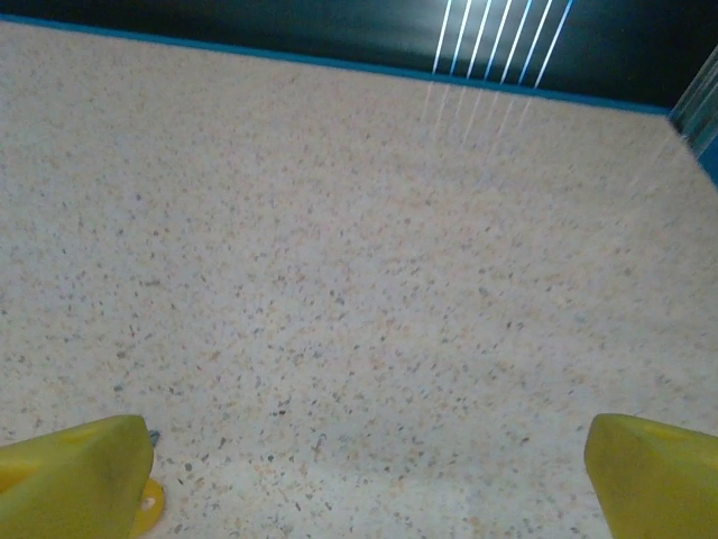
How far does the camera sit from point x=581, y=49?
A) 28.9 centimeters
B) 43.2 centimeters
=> B) 43.2 centimeters
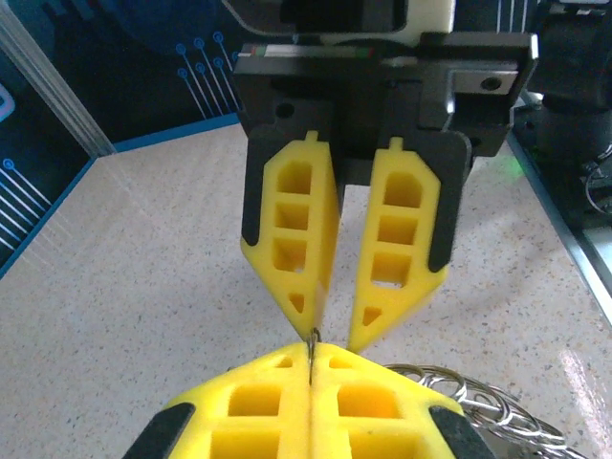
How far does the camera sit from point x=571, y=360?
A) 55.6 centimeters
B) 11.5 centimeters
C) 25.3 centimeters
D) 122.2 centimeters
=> C) 25.3 centimeters
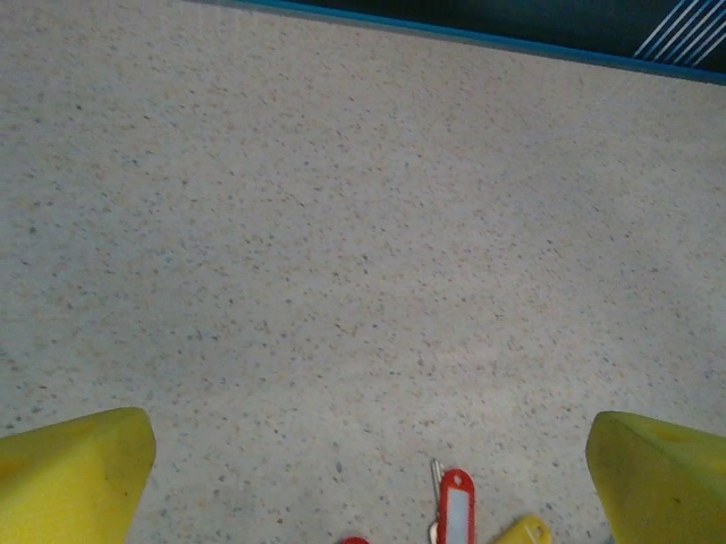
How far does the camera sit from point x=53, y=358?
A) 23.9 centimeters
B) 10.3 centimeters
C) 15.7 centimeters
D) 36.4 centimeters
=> A) 23.9 centimeters
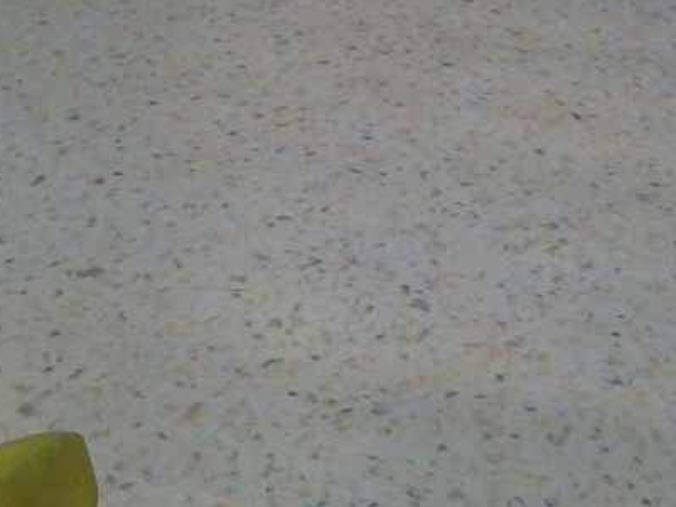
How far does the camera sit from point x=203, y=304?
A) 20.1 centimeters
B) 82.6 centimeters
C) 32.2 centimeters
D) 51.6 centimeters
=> A) 20.1 centimeters
